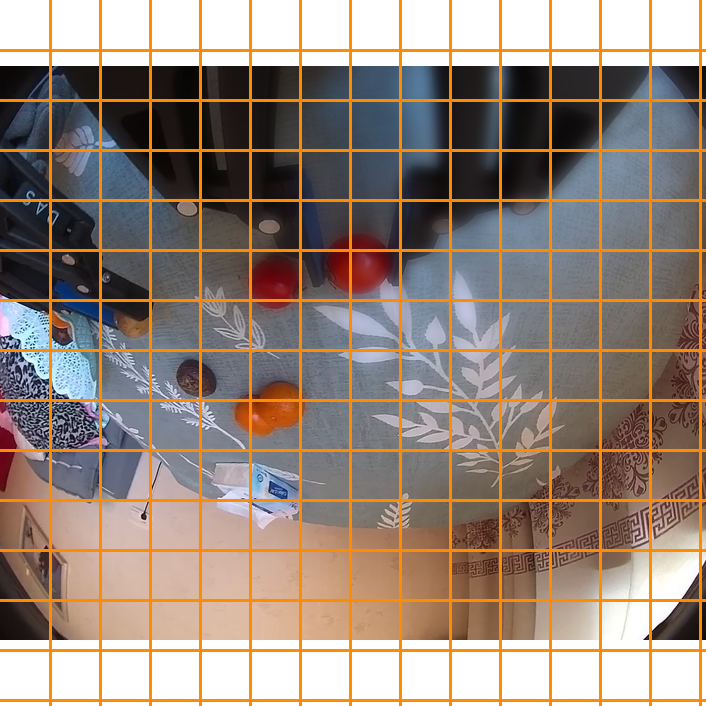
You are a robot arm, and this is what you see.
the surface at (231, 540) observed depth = 92.5 centimetres
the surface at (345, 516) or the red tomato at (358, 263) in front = the red tomato at (358, 263)
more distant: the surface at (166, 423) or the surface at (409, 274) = the surface at (166, 423)
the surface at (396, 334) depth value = 17.9 centimetres
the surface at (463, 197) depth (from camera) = 6.3 centimetres
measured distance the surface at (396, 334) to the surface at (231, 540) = 126.8 centimetres
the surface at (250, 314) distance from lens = 17.8 centimetres
